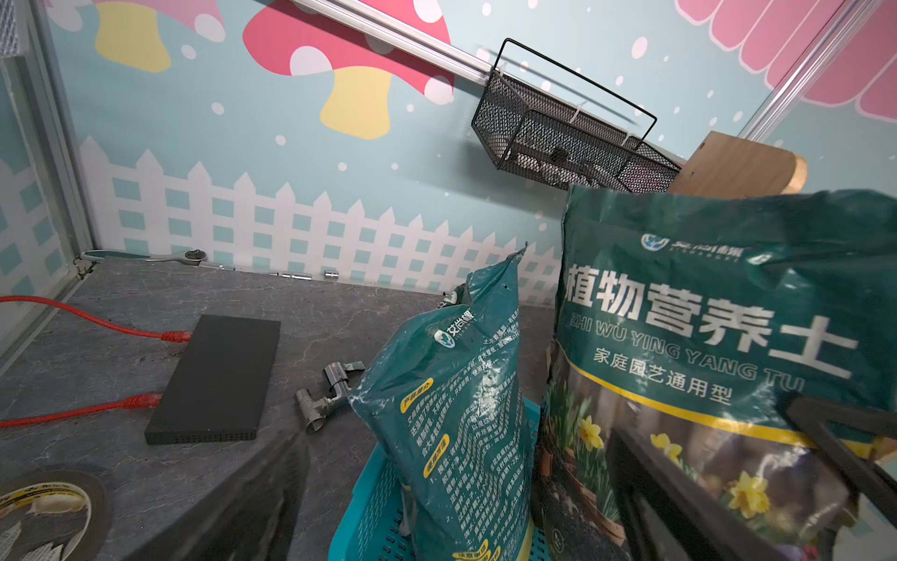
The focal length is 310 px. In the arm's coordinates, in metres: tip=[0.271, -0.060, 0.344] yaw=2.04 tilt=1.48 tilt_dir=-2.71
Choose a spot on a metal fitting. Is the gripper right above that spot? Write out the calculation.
Metal fitting: at (325, 399)
Spot straight below the gripper: below the picture
Offset right in the picture ≈ -0.071 m
Offset up in the picture ≈ 0.219 m
Picture right, in the arm's axes = (cos(yaw), sin(yaw)) = (cos(2.04), sin(2.04)) = (-0.452, 0.892)
Picture up, in the arm's axes = (-sin(yaw), cos(yaw)) = (-0.892, -0.452)
Move = offset right × picture right + offset up × picture up = -0.071 × (-0.452, 0.892) + 0.219 × (-0.892, -0.452) = (-0.163, -0.162) m
New position = tip + move = (0.271, -0.060) + (-0.163, -0.162) = (0.108, -0.222) m
Length of the move = √((-0.163)² + (-0.162)²) = 0.230 m
Lined up (within 0.02 m)? 0.230 ≥ 0.02, so no
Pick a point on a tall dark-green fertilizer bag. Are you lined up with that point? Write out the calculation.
Tall dark-green fertilizer bag: at (703, 315)
Spot straight below the gripper: below the picture
Offset right in the picture ≈ 0.181 m
Offset up in the picture ≈ 0.116 m
Picture right, in the arm's axes = (cos(yaw), sin(yaw)) = (cos(2.04), sin(2.04)) = (-0.452, 0.892)
Picture up, in the arm's axes = (-sin(yaw), cos(yaw)) = (-0.892, -0.452)
Move = offset right × picture right + offset up × picture up = 0.181 × (-0.452, 0.892) + 0.116 × (-0.892, -0.452) = (-0.185, 0.109) m
New position = tip + move = (0.271, -0.060) + (-0.185, 0.109) = (0.086, 0.049) m
Length of the move = √((-0.185)² + 0.109²) = 0.215 m
Lined up (within 0.02 m)? 0.215 ≥ 0.02, so no
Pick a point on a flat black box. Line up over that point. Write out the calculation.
Flat black box: at (218, 379)
Spot straight below the gripper: below the picture
Offset right in the picture ≈ -0.197 m
Offset up in the picture ≈ 0.205 m
Picture right, in the arm's axes = (cos(yaw), sin(yaw)) = (cos(2.04), sin(2.04)) = (-0.452, 0.892)
Picture up, in the arm's axes = (-sin(yaw), cos(yaw)) = (-0.892, -0.452)
Move = offset right × picture right + offset up × picture up = -0.197 × (-0.452, 0.892) + 0.205 × (-0.892, -0.452) = (-0.094, -0.268) m
New position = tip + move = (0.271, -0.060) + (-0.094, -0.268) = (0.177, -0.328) m
Length of the move = √((-0.094)² + (-0.268)²) = 0.284 m
Already lined up (within 0.02 m)? 0.284 ≥ 0.02, so no
